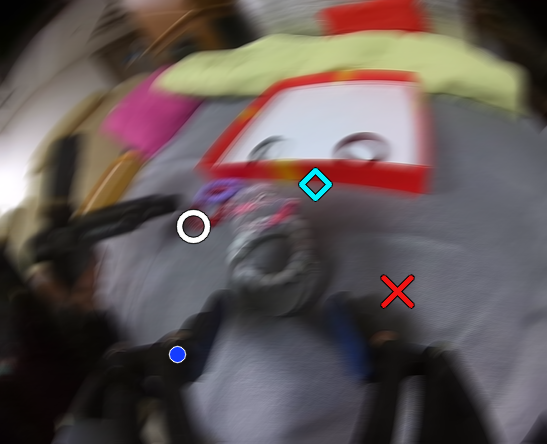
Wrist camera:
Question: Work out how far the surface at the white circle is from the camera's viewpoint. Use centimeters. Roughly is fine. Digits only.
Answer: 23

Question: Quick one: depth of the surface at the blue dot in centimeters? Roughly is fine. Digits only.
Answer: 7

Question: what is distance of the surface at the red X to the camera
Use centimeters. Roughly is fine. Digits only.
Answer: 12

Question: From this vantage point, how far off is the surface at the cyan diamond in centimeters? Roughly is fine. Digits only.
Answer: 19

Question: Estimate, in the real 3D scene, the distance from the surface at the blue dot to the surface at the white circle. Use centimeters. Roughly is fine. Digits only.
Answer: 19

